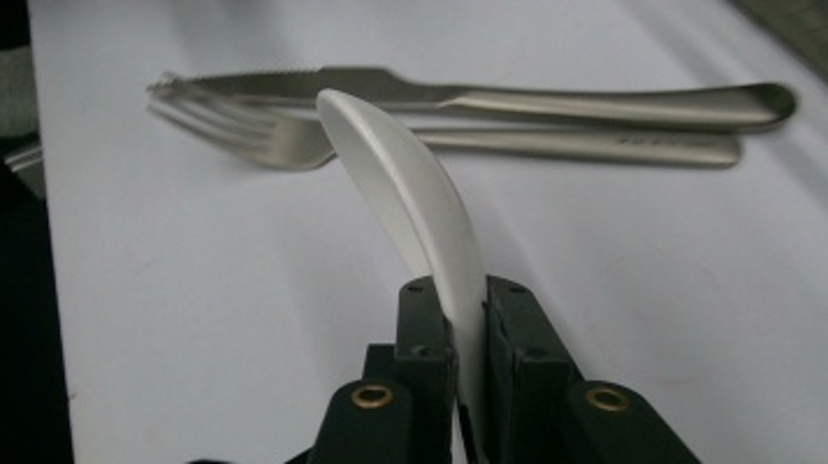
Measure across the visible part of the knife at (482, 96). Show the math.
True span ≈ 21.3 cm
Edges: (198, 85), (793, 109)
Span in the image = √((793 − 198)² + (109 − 85)²) = 595 px
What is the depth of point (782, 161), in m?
0.15
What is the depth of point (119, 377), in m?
0.15
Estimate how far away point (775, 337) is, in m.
0.13
